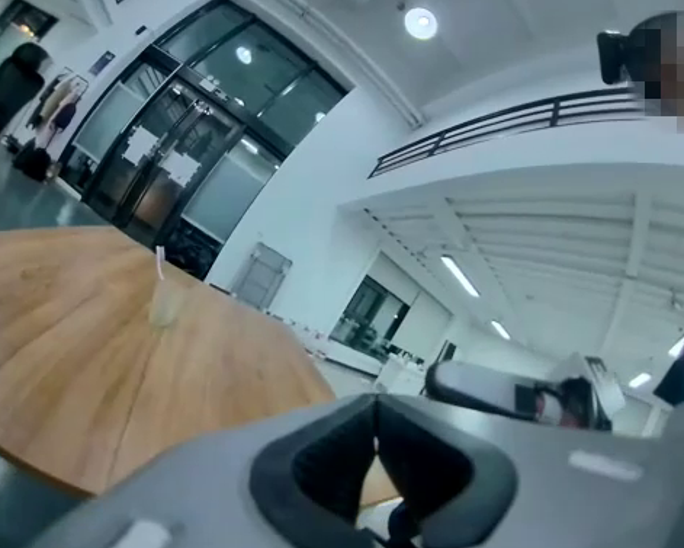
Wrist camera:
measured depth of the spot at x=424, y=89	313 centimeters
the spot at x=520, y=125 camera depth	144 centimeters
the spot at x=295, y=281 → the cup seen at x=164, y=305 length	303 centimeters
